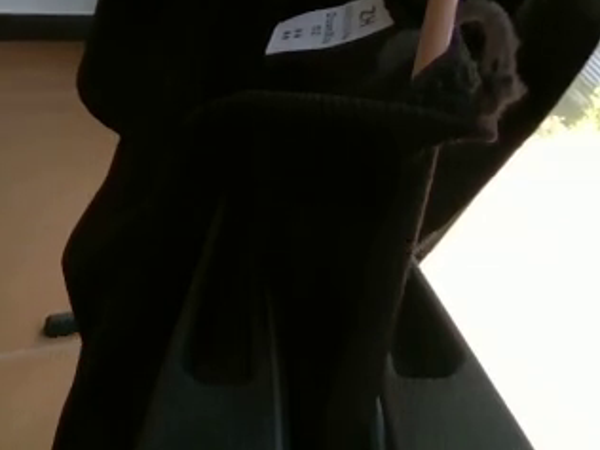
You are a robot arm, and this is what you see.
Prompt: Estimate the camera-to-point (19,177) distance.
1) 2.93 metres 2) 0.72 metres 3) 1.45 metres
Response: 3) 1.45 metres

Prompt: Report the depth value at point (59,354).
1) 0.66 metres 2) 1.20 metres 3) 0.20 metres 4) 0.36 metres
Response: 2) 1.20 metres

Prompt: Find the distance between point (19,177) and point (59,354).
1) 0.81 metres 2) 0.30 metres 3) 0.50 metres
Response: 3) 0.50 metres

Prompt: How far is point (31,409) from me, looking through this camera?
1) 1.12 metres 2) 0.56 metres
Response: 1) 1.12 metres

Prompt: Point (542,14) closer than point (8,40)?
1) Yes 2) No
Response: 1) Yes

